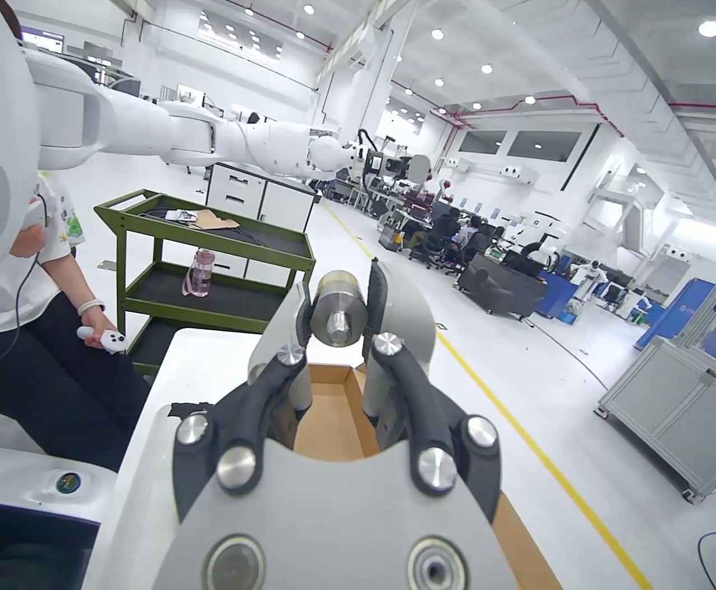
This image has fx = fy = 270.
<question>Does the camera see point (84, 325) at a greater distance than point (199, 125)?</question>
<answer>yes</answer>
<question>Distance from point (76, 350) to point (84, 325), in inches? Just the number.</question>
<answer>2.6</answer>
<question>In this picture, how far from the camera is point (403, 504), in inches? Just the number.</question>
<answer>2.0</answer>
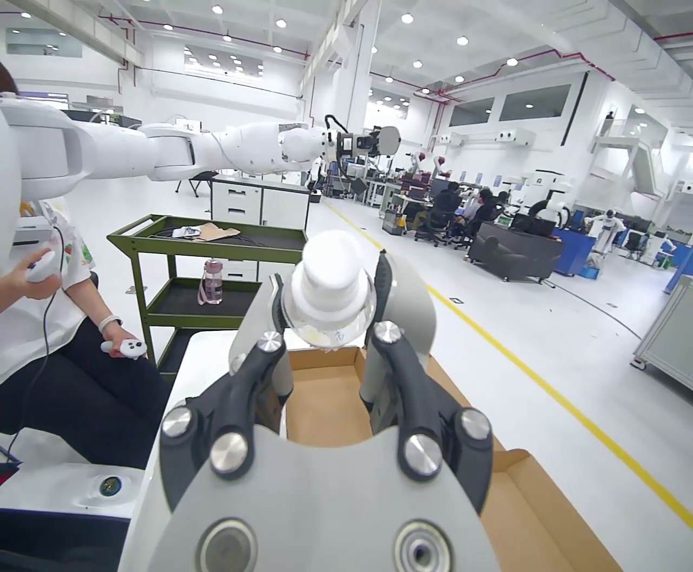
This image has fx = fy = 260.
<question>Does the camera see point (261, 22) at a greater distance than point (556, 260)?</question>
<answer>yes</answer>
<question>Distance from point (323, 376) to point (556, 260), in inches? Just the number.</question>
<answer>139.7</answer>
<question>In this picture, how far from the camera is point (114, 258), in inches? Just the number.</question>
<answer>85.5</answer>
